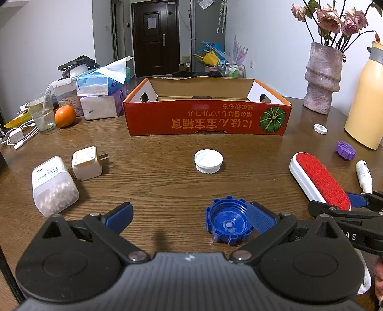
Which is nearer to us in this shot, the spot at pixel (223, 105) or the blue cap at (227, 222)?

the blue cap at (227, 222)

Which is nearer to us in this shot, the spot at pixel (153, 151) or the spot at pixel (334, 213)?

the spot at pixel (334, 213)

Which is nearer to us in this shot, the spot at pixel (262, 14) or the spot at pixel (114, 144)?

the spot at pixel (114, 144)

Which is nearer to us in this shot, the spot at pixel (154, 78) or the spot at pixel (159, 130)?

the spot at pixel (159, 130)

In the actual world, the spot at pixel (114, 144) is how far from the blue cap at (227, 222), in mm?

approximately 248 mm

